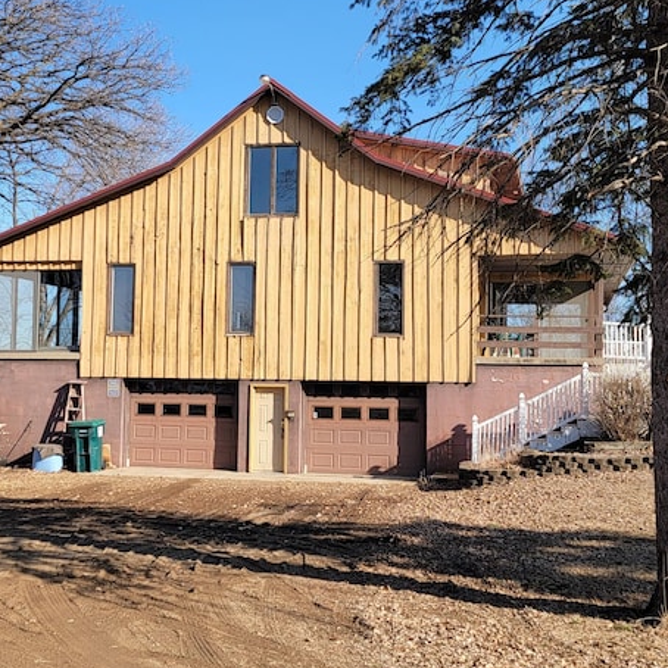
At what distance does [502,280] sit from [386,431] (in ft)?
16.1

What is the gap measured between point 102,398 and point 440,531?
37.0 ft

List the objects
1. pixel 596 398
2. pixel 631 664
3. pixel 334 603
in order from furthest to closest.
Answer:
pixel 596 398 > pixel 334 603 > pixel 631 664

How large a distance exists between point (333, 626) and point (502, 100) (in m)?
4.64

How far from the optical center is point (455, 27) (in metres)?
8.21

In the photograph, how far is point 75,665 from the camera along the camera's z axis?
19.5 feet

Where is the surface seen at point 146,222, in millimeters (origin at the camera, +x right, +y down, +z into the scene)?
(-4421, -2615, 20397)

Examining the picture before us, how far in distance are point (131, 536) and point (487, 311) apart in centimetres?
1157

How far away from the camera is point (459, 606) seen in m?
7.70

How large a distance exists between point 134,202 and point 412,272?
6.82 meters

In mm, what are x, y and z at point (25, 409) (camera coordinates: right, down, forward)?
(-7268, 1788, 20504)

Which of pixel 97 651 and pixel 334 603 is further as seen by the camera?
pixel 334 603

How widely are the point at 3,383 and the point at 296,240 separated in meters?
7.79

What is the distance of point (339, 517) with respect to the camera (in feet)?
42.4

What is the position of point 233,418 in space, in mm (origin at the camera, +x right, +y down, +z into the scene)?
(-2314, 1933, 20143)

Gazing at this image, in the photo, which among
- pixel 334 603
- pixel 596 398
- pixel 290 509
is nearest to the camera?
pixel 334 603

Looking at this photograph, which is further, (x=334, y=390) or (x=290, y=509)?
(x=334, y=390)

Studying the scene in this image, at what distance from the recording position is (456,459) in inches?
742

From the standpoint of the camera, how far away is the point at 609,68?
7.75 metres

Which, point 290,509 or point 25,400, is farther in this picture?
point 25,400

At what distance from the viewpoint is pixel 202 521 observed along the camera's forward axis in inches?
484

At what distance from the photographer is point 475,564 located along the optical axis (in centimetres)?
939

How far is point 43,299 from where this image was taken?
21338 mm
